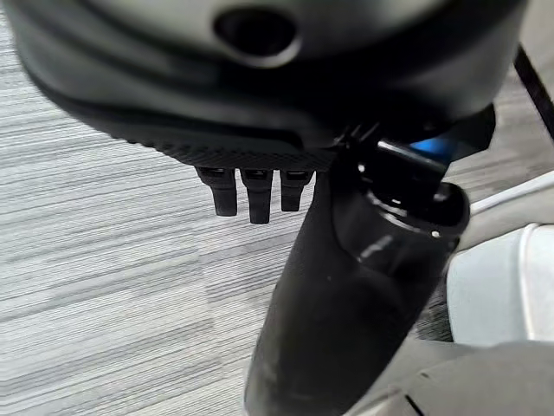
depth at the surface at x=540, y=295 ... 339 mm
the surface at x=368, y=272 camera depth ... 77 mm
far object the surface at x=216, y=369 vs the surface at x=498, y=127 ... the surface at x=498, y=127
